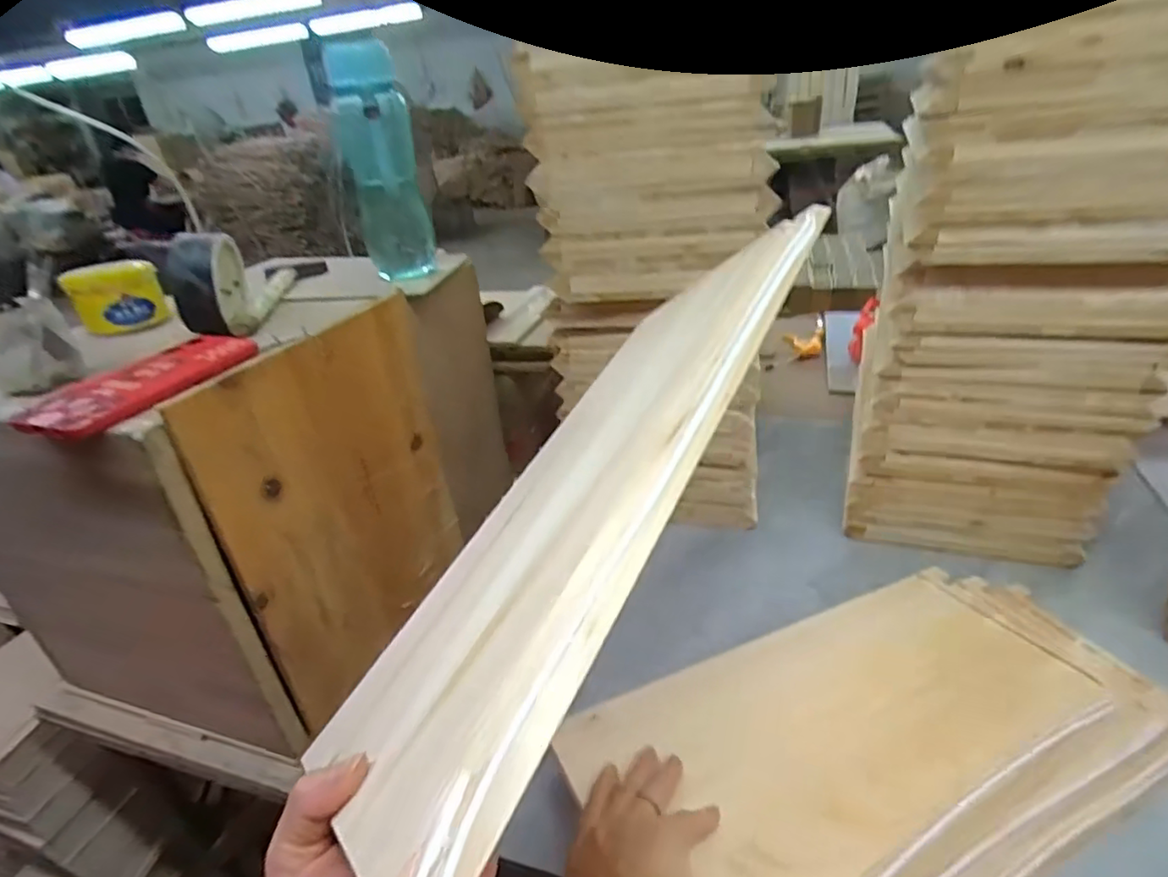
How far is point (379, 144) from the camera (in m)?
0.638
